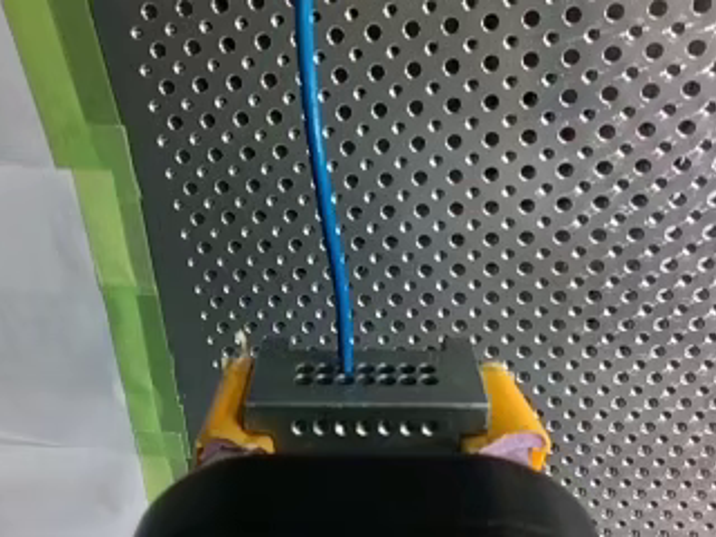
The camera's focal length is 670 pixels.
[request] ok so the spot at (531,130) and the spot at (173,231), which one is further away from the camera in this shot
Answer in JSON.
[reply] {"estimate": "spot at (173,231)"}
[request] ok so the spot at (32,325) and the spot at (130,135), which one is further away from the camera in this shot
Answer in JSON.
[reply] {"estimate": "spot at (32,325)"}
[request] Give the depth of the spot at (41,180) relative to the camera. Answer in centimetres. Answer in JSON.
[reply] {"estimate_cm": 42.9}
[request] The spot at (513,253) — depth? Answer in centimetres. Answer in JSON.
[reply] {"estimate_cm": 40.9}
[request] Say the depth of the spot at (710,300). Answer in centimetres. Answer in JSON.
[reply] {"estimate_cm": 40.1}
